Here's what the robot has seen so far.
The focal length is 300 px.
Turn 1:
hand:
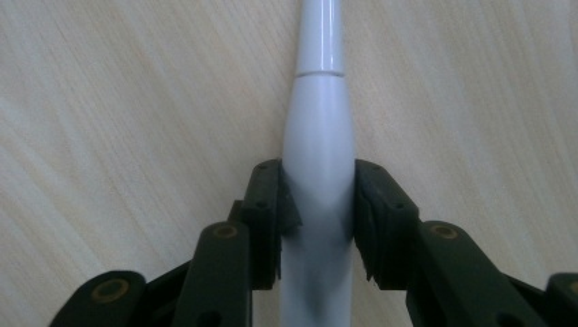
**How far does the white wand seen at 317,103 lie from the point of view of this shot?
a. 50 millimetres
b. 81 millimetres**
b. 81 millimetres

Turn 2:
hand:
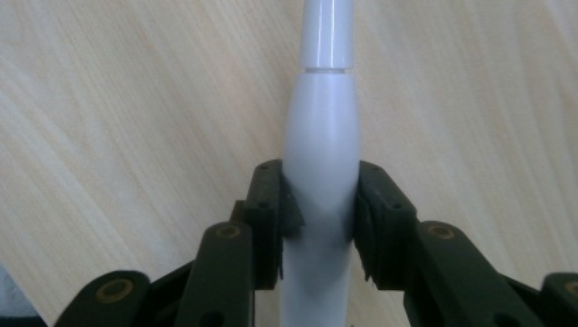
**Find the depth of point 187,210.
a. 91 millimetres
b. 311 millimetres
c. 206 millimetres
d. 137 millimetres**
d. 137 millimetres

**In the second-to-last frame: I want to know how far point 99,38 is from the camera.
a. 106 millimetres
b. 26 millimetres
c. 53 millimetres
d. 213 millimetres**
a. 106 millimetres

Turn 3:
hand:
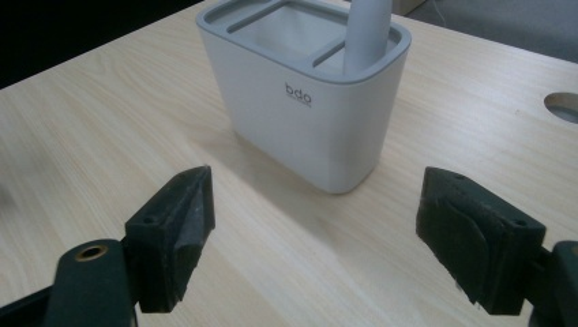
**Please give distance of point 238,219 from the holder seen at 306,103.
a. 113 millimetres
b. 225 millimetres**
a. 113 millimetres

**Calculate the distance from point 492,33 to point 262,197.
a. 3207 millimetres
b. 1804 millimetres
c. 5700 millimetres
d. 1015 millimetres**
b. 1804 millimetres

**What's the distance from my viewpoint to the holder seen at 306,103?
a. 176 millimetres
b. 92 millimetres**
a. 176 millimetres

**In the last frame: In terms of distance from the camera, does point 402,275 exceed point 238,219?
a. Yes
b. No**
b. No

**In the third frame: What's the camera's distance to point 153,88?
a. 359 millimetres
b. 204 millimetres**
a. 359 millimetres

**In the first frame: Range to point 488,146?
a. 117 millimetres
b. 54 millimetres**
a. 117 millimetres

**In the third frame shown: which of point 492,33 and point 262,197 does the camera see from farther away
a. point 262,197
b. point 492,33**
b. point 492,33

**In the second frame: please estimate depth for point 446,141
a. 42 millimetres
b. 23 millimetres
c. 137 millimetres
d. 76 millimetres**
c. 137 millimetres

